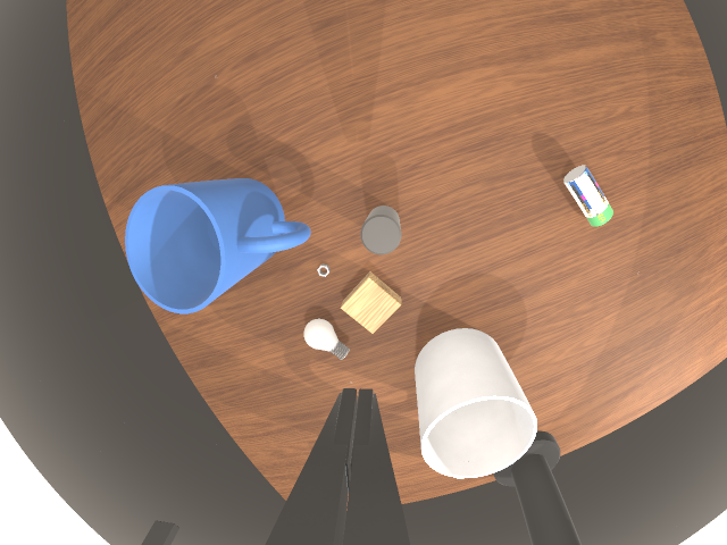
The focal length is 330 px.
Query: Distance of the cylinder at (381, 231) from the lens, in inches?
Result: approx. 8.4 in
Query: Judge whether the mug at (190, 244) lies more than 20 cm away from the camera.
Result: yes
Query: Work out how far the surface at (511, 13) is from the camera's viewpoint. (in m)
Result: approx. 0.209 m
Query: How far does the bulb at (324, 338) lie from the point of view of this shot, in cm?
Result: approx. 28.5 cm
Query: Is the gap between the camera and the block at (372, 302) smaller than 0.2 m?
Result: no
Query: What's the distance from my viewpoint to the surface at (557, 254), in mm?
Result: approx. 270 mm
